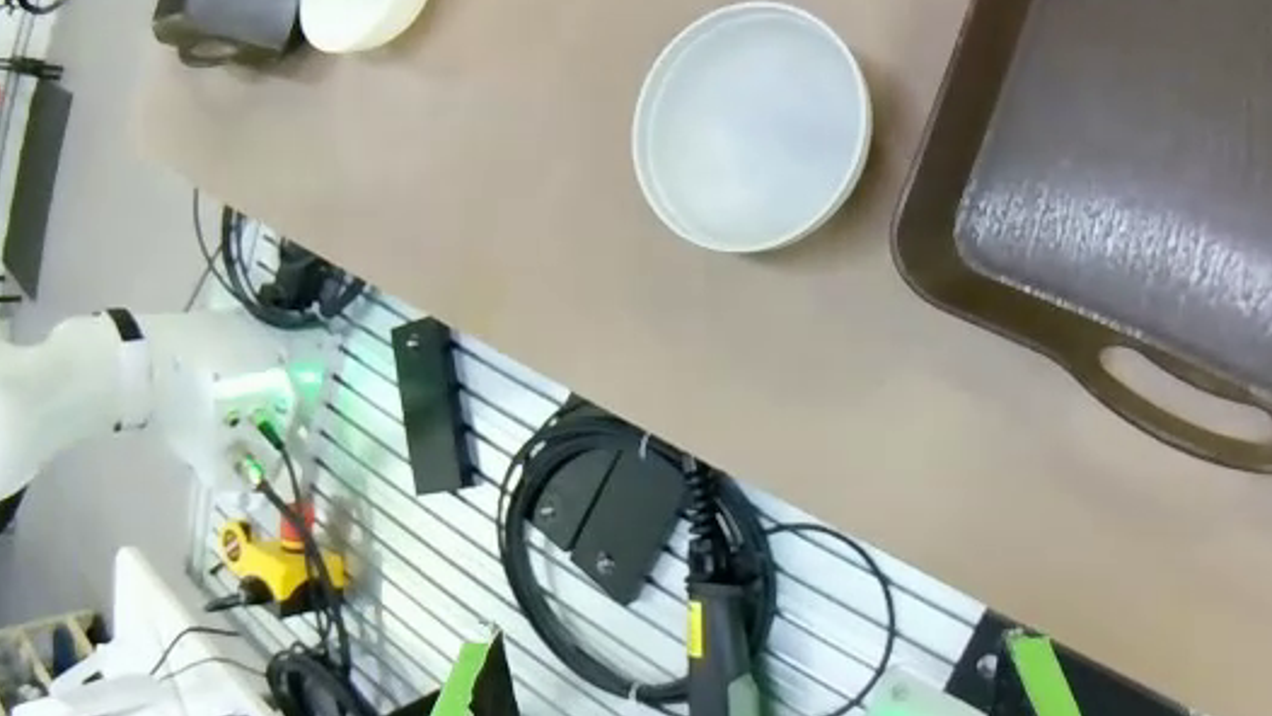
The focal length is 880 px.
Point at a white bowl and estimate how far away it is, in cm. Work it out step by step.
Pixel: (755, 102)
Edges: (753, 3), (753, 250)
Size in pixels = 250 - 3 = 247 px
True size: about 11.3 cm
Depth = focal length * true size / size in pixels = 880 * 11.3 / 247 = 40.3 cm
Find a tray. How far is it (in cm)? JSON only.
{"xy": [1210, 156], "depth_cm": 32.2}
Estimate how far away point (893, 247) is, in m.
0.36
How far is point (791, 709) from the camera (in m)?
0.60
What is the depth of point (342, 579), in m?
0.79
